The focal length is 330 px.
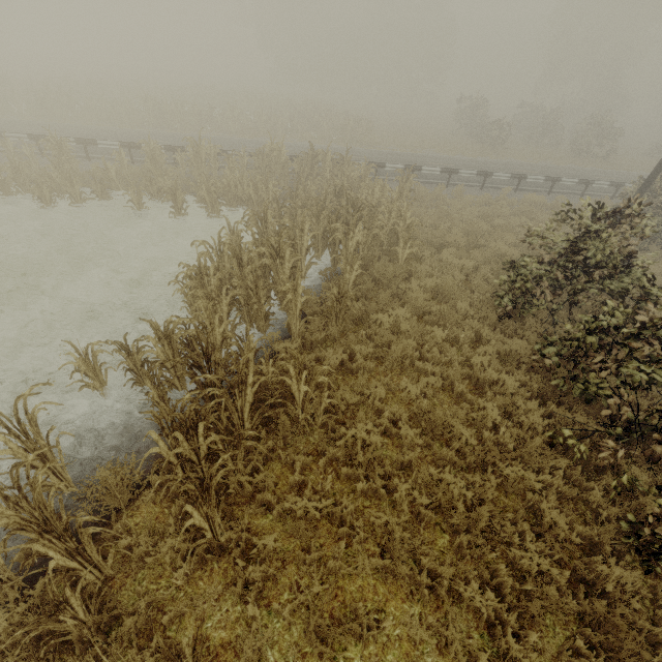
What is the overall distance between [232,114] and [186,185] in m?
12.9

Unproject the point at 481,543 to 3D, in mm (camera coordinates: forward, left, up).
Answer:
(4578, -2082, -2940)

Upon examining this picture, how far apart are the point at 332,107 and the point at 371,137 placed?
9172 millimetres

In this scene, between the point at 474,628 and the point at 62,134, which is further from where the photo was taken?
the point at 62,134

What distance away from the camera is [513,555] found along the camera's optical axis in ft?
14.3

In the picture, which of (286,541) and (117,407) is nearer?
(286,541)

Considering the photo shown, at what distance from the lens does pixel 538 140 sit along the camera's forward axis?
32.5 metres

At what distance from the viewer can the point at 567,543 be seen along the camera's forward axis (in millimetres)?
4438

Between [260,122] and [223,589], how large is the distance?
91.8ft

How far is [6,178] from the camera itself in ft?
39.8

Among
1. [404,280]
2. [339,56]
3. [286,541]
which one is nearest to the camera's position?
[286,541]

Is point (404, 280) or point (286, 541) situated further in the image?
point (404, 280)

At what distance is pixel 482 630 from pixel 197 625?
10.9ft

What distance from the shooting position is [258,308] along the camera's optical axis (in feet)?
23.3

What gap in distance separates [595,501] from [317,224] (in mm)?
8997

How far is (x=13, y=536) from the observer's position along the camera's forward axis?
4309 mm

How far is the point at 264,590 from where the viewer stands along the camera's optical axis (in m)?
4.02

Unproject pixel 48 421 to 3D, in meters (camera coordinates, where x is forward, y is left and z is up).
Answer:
(5.77, 4.93, -1.58)

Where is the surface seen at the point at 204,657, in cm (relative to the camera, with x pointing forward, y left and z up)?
(354, 135, -349)

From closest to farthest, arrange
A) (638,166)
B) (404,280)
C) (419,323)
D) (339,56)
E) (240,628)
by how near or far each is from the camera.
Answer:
(240,628), (419,323), (404,280), (638,166), (339,56)
